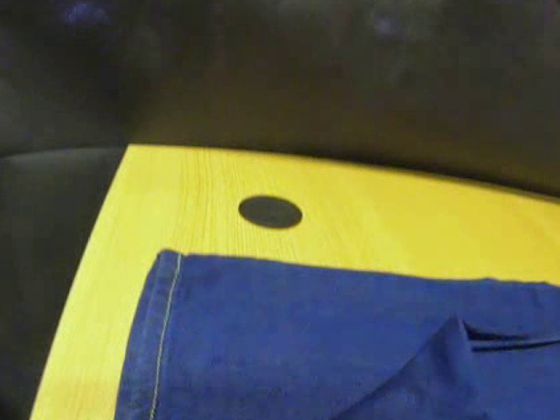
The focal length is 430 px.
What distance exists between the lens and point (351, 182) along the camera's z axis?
45.8cm

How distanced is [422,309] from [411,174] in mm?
277

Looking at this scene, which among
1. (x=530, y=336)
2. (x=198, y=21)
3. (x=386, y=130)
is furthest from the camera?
(x=386, y=130)

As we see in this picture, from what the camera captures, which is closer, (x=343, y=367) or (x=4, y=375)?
(x=343, y=367)

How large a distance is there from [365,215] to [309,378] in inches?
8.74

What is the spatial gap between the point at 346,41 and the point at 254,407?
37.6 centimetres

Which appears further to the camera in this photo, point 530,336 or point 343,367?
point 530,336

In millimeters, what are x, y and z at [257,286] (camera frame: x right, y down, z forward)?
(-14, 56, 270)

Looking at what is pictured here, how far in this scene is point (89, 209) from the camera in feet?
1.538

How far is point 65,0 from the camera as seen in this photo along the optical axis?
12.70 inches

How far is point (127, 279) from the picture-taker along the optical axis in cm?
26.3

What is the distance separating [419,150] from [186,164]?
271mm

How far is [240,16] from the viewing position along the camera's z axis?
36.8 cm

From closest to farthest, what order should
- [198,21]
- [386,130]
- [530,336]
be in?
[530,336] → [198,21] → [386,130]

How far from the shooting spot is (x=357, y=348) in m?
0.230

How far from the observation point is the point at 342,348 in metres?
0.229

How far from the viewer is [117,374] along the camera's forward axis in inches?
7.49

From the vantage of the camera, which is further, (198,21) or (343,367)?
(198,21)

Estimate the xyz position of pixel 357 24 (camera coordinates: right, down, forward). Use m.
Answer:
(0.083, -0.211, 0.385)

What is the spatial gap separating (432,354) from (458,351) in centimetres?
1.7

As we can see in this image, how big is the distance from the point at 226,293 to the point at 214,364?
0.063 meters

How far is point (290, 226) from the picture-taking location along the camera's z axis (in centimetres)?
35.6

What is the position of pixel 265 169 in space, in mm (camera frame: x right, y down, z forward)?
(-15, -49, 452)
